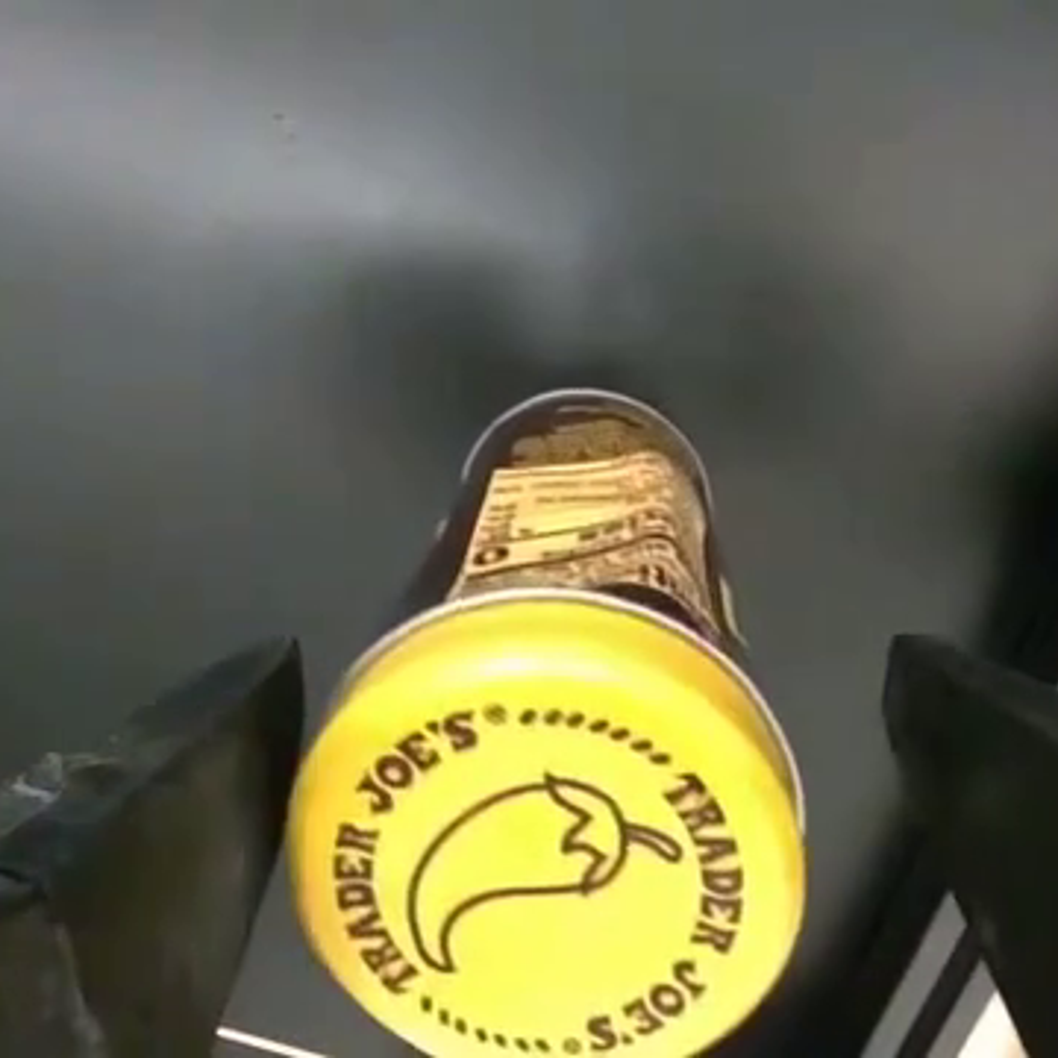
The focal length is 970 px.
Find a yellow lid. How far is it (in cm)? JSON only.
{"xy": [548, 833], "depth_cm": 8.5}
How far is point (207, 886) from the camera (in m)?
0.081
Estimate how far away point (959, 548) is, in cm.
18.7
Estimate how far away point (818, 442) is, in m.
0.183
